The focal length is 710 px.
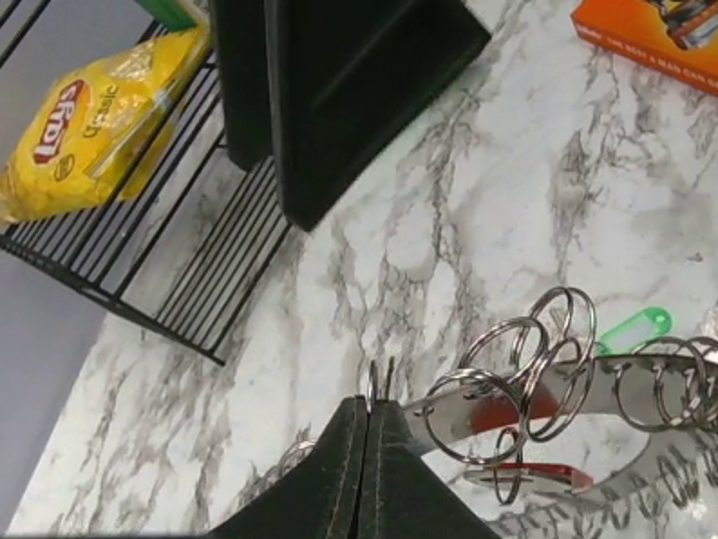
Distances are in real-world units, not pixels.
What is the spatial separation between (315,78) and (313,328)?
402 millimetres

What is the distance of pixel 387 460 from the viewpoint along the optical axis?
0.346ft

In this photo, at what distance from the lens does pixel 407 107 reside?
0.217 meters

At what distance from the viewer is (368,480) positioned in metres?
0.098

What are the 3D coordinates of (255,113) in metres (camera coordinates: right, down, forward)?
(-0.042, -0.063, 0.298)

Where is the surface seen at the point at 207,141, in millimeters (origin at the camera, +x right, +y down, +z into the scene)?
(-168, -141, 815)

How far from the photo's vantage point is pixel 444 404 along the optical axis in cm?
15.8

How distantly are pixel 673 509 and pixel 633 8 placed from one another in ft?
1.253

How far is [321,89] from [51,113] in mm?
518

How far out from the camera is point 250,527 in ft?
0.265

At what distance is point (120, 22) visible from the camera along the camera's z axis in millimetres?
798

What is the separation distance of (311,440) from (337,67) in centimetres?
37.8

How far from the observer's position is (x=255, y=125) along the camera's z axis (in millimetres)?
300

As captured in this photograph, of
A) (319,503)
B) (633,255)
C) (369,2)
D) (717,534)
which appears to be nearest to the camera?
(319,503)

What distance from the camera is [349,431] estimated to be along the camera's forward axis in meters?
0.121

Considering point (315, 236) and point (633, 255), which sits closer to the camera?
point (633, 255)

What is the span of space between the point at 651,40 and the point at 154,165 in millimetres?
385

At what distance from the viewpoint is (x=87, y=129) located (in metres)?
0.593

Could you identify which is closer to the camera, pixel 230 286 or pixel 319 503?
pixel 319 503

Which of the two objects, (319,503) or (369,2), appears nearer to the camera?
(319,503)

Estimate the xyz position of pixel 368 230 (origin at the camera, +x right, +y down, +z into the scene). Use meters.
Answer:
(0.009, -0.033, 0.619)

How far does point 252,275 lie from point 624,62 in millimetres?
368

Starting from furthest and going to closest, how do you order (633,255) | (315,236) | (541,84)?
(315,236) → (541,84) → (633,255)
